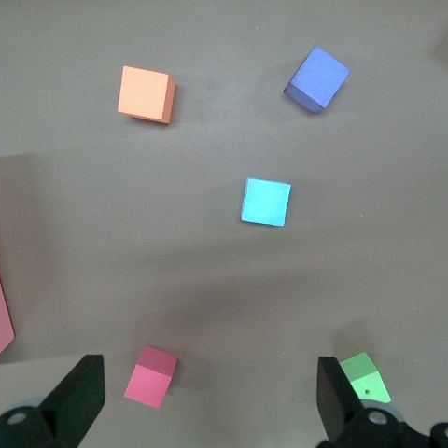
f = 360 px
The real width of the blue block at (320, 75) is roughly 5.7 cm.
